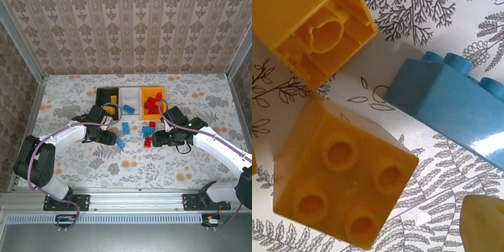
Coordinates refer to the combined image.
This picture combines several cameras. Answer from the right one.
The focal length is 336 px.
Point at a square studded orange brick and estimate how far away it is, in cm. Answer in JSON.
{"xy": [344, 179], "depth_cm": 9.2}
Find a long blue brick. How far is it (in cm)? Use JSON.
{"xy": [486, 123], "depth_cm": 10.6}
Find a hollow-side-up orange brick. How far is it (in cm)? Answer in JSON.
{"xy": [305, 11], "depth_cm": 9.2}
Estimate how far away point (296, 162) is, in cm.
9.3
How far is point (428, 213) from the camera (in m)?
0.143
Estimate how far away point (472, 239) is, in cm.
8.7
